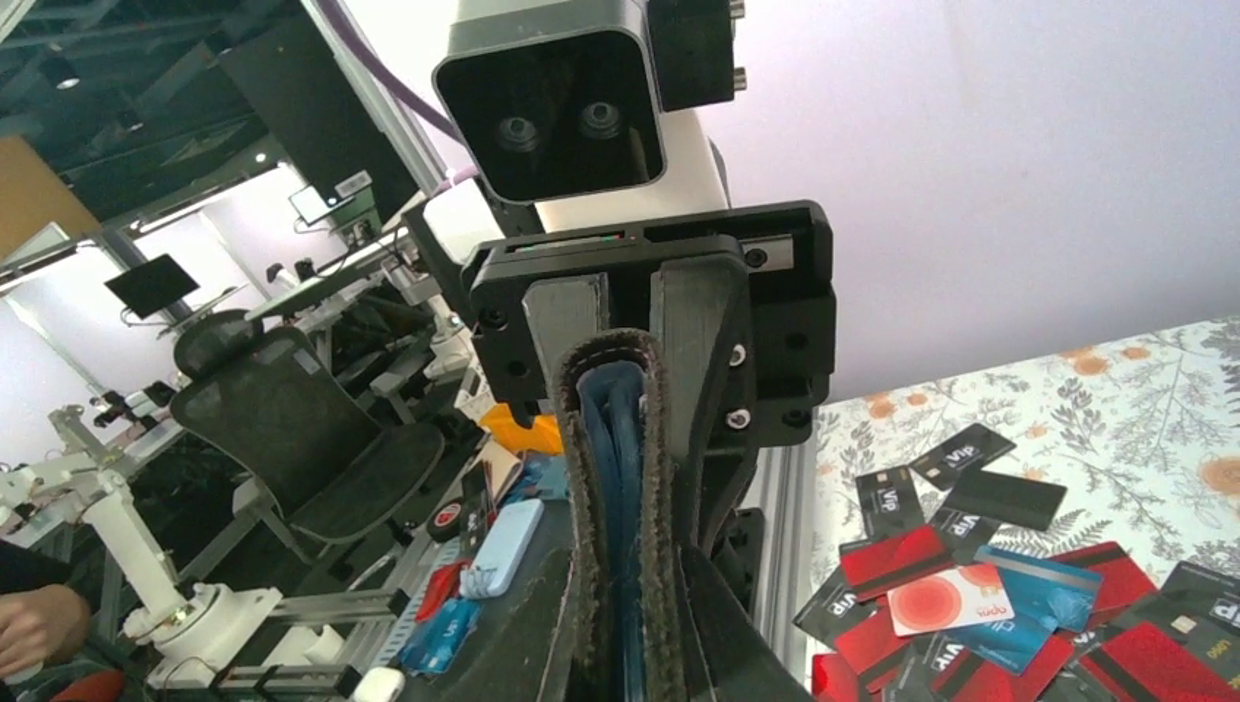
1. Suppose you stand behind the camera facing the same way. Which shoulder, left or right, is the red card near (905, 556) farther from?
left
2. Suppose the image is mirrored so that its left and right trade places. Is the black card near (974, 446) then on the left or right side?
left
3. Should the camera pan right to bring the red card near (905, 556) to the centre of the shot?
yes
